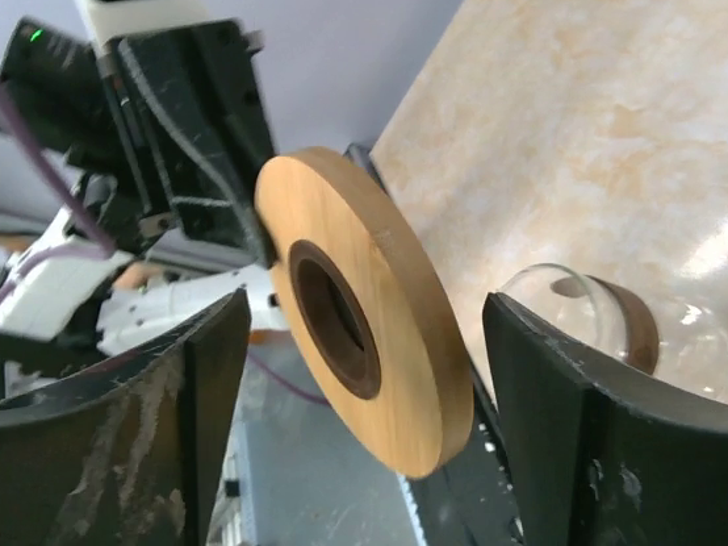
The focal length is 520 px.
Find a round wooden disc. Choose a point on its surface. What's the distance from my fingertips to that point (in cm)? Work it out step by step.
Where the fingertips would meet: at (366, 304), depth ≈ 14.9 cm
Round wooden disc: at (358, 286), depth ≈ 15.2 cm
Ahead = object depth − fingertip depth = 15.2 − 14.9 = 0.3 cm
Right of the fingertips ≈ -0.3 cm
Down from the fingertips ≈ -0.5 cm
Straight-line distance = √(ahead² + right² + down²) = √(0.3² + (-0.3)² + (-0.5)²) = 0.7 cm
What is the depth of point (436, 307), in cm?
13.4
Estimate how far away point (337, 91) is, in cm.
75.0
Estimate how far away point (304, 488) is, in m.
0.674
